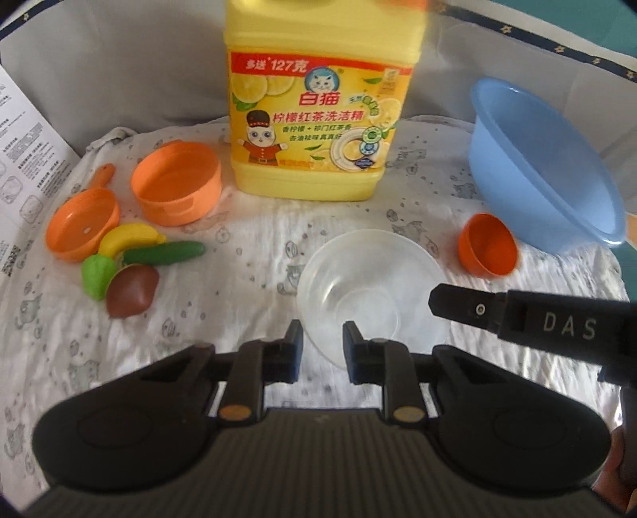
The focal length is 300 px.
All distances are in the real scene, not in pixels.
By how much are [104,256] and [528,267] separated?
42.2 cm

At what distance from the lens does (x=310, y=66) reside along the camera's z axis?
18.1 cm

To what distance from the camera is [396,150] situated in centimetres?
33.5

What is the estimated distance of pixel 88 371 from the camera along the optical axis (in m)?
0.168

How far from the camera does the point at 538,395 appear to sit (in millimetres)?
55

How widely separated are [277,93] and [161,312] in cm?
19.3

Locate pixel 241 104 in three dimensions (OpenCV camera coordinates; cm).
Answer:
(-6.4, -12.1, 20.9)

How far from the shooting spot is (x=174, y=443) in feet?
0.151

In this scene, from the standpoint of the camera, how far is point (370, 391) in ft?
0.637

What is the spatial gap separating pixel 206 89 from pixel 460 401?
41.1cm

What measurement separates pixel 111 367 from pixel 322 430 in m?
0.208

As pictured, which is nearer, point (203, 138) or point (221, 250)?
point (221, 250)

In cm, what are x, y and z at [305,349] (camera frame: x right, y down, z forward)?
(-1.1, 6.7, 20.5)

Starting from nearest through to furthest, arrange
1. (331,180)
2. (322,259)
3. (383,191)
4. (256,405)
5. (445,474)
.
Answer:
(445,474) < (256,405) < (322,259) < (331,180) < (383,191)

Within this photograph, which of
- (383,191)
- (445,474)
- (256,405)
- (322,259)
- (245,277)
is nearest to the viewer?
(445,474)

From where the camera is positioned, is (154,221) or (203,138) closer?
(154,221)

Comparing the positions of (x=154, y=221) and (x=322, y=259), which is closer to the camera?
(x=322, y=259)

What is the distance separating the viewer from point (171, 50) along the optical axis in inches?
10.65

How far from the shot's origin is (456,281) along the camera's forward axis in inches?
10.01

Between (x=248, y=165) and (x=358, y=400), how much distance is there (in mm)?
217

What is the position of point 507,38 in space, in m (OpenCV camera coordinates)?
(0.251, -0.293, 0.255)

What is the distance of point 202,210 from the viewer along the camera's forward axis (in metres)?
0.253

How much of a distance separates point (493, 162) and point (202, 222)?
30.5 centimetres
